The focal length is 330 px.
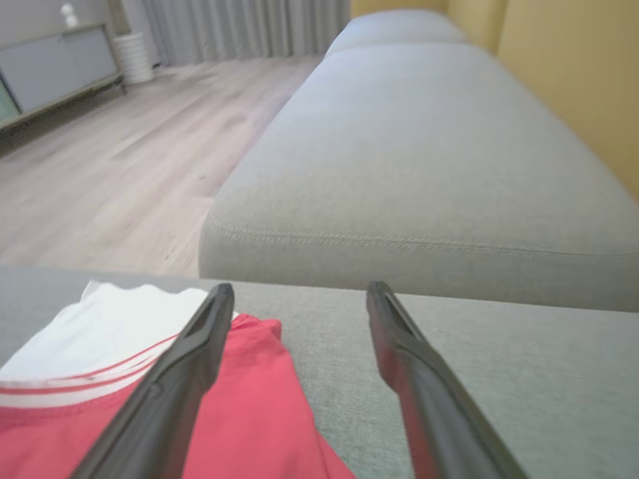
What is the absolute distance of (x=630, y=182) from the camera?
1.504 ft

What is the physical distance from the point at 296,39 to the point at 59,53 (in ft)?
6.266

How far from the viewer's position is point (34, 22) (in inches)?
82.41

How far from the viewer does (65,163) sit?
1524mm

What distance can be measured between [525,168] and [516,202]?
8.1cm

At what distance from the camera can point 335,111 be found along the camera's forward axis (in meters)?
0.640

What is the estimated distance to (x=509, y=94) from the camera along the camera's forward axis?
688 millimetres

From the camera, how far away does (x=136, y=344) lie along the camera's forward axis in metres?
0.222

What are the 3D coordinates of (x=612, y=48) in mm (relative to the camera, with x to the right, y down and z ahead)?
(453, -297, 541)

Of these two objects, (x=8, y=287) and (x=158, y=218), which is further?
(x=158, y=218)

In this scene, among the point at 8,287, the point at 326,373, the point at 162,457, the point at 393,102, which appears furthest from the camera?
the point at 393,102

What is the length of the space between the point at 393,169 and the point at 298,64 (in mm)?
2674

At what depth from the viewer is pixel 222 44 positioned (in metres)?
3.187

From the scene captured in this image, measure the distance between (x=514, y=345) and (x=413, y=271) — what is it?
0.537 ft

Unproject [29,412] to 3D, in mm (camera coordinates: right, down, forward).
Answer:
(-166, 99, 164)

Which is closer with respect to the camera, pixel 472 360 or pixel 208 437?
pixel 208 437

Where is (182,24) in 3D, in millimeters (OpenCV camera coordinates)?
(-1289, -2021, 3123)

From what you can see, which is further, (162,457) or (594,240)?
(594,240)

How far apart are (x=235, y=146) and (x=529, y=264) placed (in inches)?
54.24

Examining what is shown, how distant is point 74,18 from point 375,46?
2.367m

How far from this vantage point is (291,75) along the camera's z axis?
8.153ft

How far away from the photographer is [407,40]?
1.245 m

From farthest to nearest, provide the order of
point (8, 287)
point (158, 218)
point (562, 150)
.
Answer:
point (158, 218), point (562, 150), point (8, 287)
